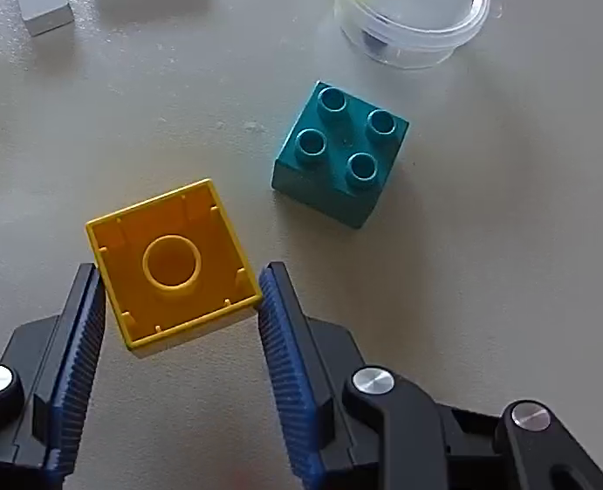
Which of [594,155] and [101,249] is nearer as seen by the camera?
[101,249]

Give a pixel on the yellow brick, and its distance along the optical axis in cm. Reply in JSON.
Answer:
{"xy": [174, 264], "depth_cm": 11.9}

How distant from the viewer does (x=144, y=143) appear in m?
0.17

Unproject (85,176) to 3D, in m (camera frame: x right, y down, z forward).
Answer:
(-0.069, -0.021, 0.161)

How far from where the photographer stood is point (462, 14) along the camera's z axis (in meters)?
0.17

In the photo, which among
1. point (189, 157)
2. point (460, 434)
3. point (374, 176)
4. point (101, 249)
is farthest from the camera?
point (189, 157)

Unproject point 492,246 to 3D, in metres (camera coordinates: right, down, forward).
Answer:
(0.063, 0.003, 0.170)

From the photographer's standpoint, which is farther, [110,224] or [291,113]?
[291,113]

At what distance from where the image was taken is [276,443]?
0.14m

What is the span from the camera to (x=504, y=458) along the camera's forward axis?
0.08 m

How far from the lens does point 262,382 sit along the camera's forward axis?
0.15 metres

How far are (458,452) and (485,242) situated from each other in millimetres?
102

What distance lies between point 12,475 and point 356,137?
123 millimetres

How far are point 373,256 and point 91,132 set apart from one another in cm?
10.0

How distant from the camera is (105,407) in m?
0.14

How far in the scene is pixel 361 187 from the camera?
0.15 meters

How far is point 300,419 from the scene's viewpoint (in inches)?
3.37

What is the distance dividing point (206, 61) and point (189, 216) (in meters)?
0.08
